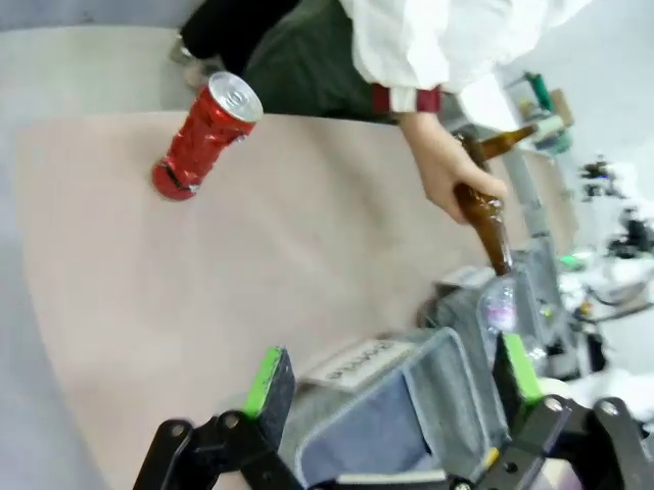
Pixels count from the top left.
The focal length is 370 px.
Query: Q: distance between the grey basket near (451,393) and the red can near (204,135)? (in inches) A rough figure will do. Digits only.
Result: 17
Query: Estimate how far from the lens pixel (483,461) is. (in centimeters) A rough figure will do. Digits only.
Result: 43
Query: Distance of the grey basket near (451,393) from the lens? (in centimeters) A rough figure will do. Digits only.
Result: 46
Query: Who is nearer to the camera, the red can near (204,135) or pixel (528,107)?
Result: red can near (204,135)
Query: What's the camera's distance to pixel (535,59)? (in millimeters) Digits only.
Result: 2599
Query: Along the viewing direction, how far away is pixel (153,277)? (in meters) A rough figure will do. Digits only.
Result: 0.31
